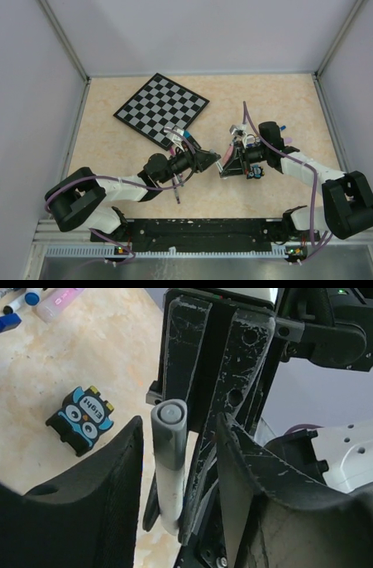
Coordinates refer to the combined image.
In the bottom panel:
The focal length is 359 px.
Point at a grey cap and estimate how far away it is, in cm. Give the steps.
Pixel: (169, 425)
Endpoints: (152, 434), (187, 434)
Apparent span = 187 - 152 = 35 px
Real span ≈ 1.2 cm
Distance from the camera = focal length × real span / apparent span = 359 × 1.2 / 35 = 12.3 cm
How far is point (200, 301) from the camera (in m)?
0.19
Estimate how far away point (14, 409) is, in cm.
32.0
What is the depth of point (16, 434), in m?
0.31
